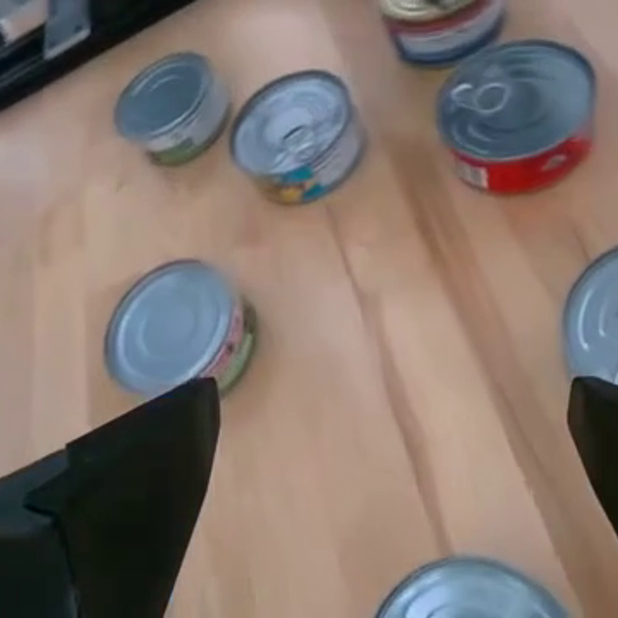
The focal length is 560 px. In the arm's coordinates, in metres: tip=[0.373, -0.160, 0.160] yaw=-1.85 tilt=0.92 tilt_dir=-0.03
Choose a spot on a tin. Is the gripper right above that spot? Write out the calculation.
Tin: pixel (466, 589)
Spot straight below the gripper: (485, 535)
Error right in the image ≈ -0.007 m
Error up in the image ≈ -0.023 m
Image right, in the arm's axes = (cos(yaw), sin(yaw)) = (cos(-1.85), sin(-1.85)) = (-0.276, -0.961)
Image up, in the arm's axes = (-sin(yaw), cos(yaw)) = (0.961, -0.276)
Move = error right * image right + error up * image up = -0.007 * (-0.276, -0.961) + (-0.023) * (0.961, -0.276) = (-0.020, 0.013) m
Target = tip + move = (0.373, -0.160) + (-0.020, 0.013) = (0.353, -0.147) m
Length of the move = sqrt((-0.020)^2 + 0.013^2) = 0.024 m
Lined up (within 0.02 m)? 0.024 >= 0.02, so no
